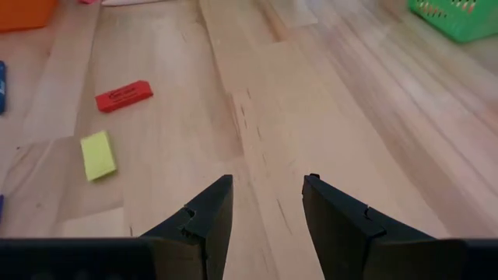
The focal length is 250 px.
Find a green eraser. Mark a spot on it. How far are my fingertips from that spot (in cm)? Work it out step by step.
Where the fingertips would meet: pixel (271, 184), depth ~ 10.9 cm
Green eraser: pixel (96, 146), depth ~ 20.2 cm
Ahead = object depth - fingertip depth = 20.2 - 10.9 = 9.3 cm
Right of the fingertips ~ -13.2 cm
Down from the fingertips ~ -1.4 cm
Straight-line distance = sqrt(ahead**2 + right**2 + down**2) = sqrt(9.3**2 + (-13.2)**2 + (-1.4)**2) = 16.2 cm
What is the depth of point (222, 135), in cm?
21.1
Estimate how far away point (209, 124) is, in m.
0.22
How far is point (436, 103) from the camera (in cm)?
22.4
